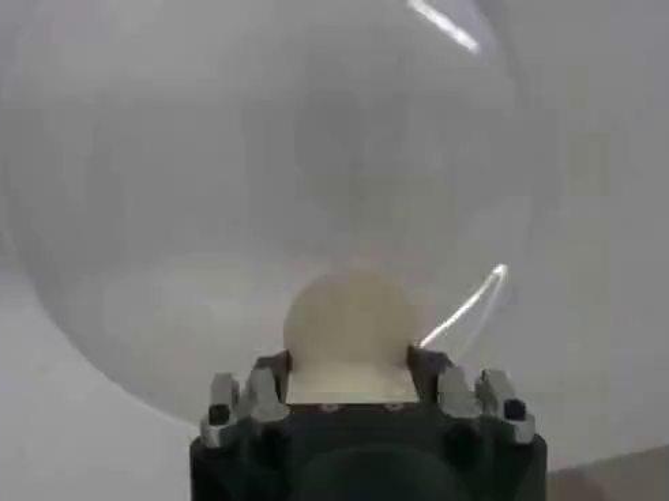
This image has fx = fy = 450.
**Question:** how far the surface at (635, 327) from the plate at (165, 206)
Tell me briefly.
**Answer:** My estimate is 37.0 centimetres.

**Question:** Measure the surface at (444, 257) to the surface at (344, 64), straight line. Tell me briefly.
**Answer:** I'd say 14.4 centimetres.

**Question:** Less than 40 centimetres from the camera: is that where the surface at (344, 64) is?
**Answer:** yes

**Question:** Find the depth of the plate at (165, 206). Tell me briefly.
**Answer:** About 26.2 centimetres.

